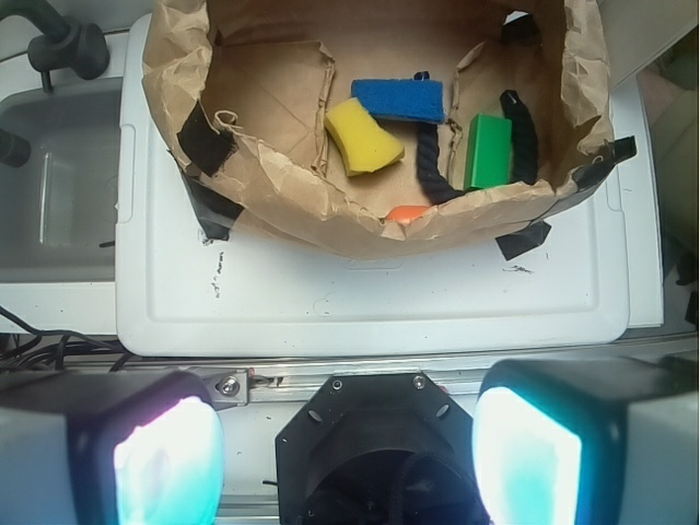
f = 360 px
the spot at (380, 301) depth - 281 millimeters
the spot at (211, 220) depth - 263 millimeters
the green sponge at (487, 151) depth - 272 millimeters
